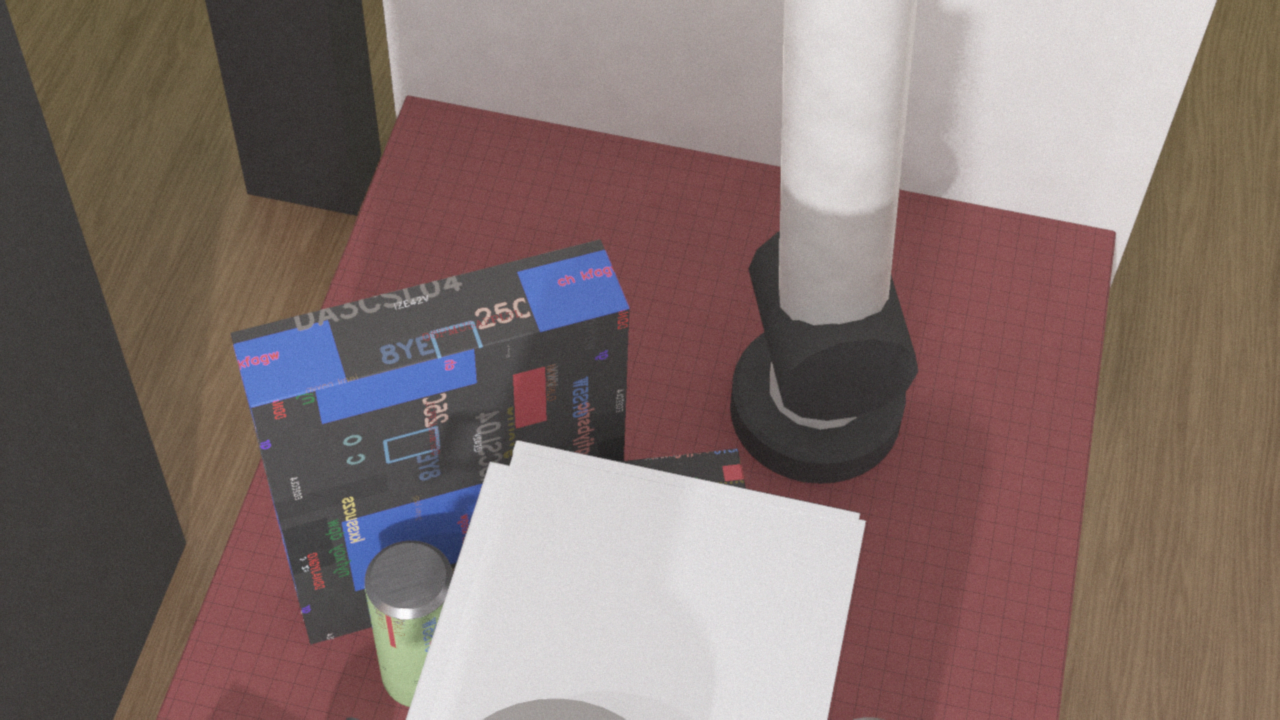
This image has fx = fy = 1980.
Q: What's the distance from my viewpoint to the spot at pixel x=485, y=423? No need to be exact. Reply in plain English.
A: Close to 1.15 meters.
Q: What's the distance from my viewpoint to the box near x=426, y=410? No need to be exact. Reply in plain English.
A: Close to 1.12 meters.
Q: What's the distance from my viewpoint to the can near x=405, y=610? No need to be exact. Reply in plain English.
A: Close to 1.17 meters.
Q: What's the distance from my viewpoint to the spot at pixel x=390, y=278? No need to be exact. Reply in plain English.
A: Close to 1.47 meters.
Q: What's the distance from my viewpoint to the spot at pixel x=1212, y=294? No need to be exact. Reply in plain English.
A: Close to 2.63 meters.
